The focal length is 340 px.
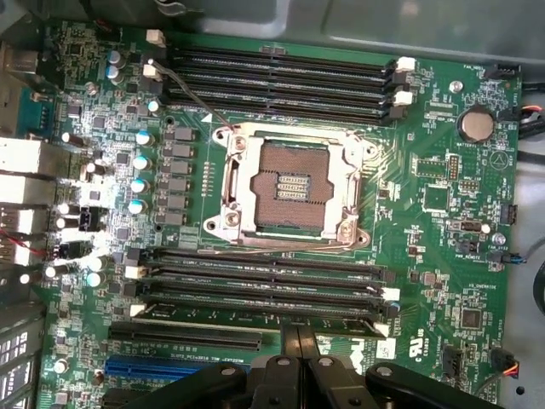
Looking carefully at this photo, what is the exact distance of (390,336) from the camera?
0.688 ft

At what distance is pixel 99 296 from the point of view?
0.674 ft

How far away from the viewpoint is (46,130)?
202mm

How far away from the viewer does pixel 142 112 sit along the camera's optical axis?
0.207m

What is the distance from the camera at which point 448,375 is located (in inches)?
8.20

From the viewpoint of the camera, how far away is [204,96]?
0.679 ft

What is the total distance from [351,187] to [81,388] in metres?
0.206

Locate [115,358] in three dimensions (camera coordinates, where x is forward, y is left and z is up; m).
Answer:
(0.200, 0.094, -0.090)

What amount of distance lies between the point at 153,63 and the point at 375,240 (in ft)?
0.559

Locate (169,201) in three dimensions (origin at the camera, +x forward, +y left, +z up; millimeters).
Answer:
(202, 61, 4)

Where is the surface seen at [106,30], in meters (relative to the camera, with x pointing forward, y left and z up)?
(0.200, 0.100, 0.108)

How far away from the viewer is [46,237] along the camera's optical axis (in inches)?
8.00

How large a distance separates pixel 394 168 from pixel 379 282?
0.237 ft

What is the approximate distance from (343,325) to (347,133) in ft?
0.386

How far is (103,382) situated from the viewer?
20.4 cm

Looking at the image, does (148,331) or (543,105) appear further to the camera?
(543,105)

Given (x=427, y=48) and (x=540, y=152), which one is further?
(x=540, y=152)

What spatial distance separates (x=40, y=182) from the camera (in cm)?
19.0

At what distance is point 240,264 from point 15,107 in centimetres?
15.8

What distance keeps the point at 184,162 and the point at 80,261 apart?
0.292ft

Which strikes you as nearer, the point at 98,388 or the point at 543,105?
the point at 98,388
